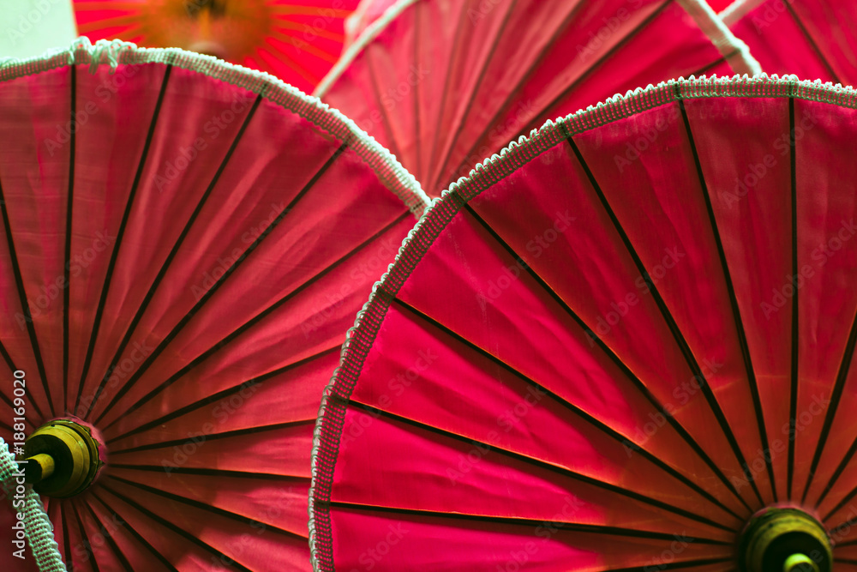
Question: I want to know how far the umbrella rib at [529, 521] is from the yellow wooden hub at [61, 459].
Answer: From the umbrella rib at [529, 521] to the yellow wooden hub at [61, 459] it is 47.2 cm.

Question: What is the distance between the camera and the yellow wooden hub at [61, 459]?
Answer: The distance from the camera to the yellow wooden hub at [61, 459] comes out to 104.9 cm.

Question: How much further from the camera does pixel [207, 428] appear to be than the umbrella spoke at [734, 298]?
Answer: In this image, pixel [207, 428] is behind the umbrella spoke at [734, 298] by roughly 23.4 cm.

Question: Along the viewing direction, how far away is the umbrella rib at [529, 521]?
Answer: The depth of the umbrella rib at [529, 521] is 93.4 cm.

Question: The umbrella spoke at [734, 298] is how far from pixel [448, 290]?
Answer: Pixel [448, 290] and the umbrella spoke at [734, 298] are 25.1 cm apart.

Question: I'd like the distance from the camera to pixel [448, 290].
Answer: Seen from the camera, pixel [448, 290] lies at a depth of 96.4 cm.

Question: Can you tell how far pixel [518, 472] is from the camera?
Answer: From the lens, pixel [518, 472] is about 94.3 cm away.

Question: How long would a straight line from pixel [518, 472] to pixel [207, 428] be?
Answer: The vector from pixel [518, 472] to pixel [207, 428] has a length of 37.5 cm.

